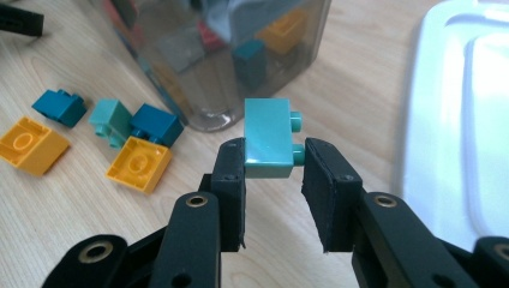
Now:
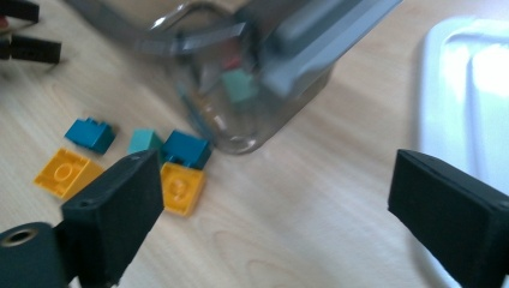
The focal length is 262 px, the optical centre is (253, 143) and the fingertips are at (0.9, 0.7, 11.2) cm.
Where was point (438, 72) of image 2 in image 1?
[434, 54]
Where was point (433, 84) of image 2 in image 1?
[427, 66]
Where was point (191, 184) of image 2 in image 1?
[154, 161]
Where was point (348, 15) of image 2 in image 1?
out of view
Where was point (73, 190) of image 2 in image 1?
[30, 160]
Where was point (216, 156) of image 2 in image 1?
[187, 133]
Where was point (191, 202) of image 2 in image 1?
[151, 179]
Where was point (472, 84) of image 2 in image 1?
[470, 69]
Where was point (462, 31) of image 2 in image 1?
[463, 12]
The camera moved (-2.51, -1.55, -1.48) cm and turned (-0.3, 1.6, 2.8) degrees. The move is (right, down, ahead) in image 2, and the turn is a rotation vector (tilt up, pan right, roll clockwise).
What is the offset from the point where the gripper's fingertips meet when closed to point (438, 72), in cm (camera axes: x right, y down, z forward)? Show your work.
Match in image 1: (434, 54)
Lens distortion: small
Without the rotation = (434, 54) rotated by (0.3, -1.6, -2.8) degrees = (419, 46)
Parallax in y = 46 - 72 = -26 px
Pixels from centre = 46 - 143 = -97 px
Depth = (focal length * move down - pixels from centre * move ahead) / parallax = (262 * (-1.55) - (-97) * (-1.48)) / (-26) = (-406.1 - 143.56) / (-26) = -549.66 / (-26) = 21.1 cm
Right of the camera = (x - centre x) * depth / focal length = (438 - 253) * 21.1 / 262 = 14.9 cm
Down from the camera = (y - centre y) * depth / focal length = (72 - 143) * 21.1 / 262 = -5.7 cm
From the fingertips = (right, down, depth) - fingertips = (14.9, -5.7, 21.1) - (0.9, 0.7, 11.2) = (14.0, -6.4, 9.9) cm
Between the fingers? no
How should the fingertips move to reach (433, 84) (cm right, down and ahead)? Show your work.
Match in image 1: (427, 66)
Lens distortion: small
Without the rotation = (427, 66) rotated by (0.3, -1.6, -2.8) degrees = (413, 58)
Parallax in y = 58 - 84 = -26 px
Pixels from centre = 58 - 143 = -85 px
Depth = (focal length * move down - pixels from centre * move ahead) / parallax = (262 * (-1.55) - (-85) * (-1.48)) / (-26) = (-406.1 - 125.8) / (-26) = -531.9 / (-26) = 20.5 cm
Right of the camera ≈ 14.3 cm
Down from the camera ≈ -4.7 cm
From the fingertips = (right, down, depth) - fingertips = (14.3, -4.7, 20.5) - (0.9, 0.7, 11.2) = (13.4, -5.4, 9.3) cm
Between the fingers? no
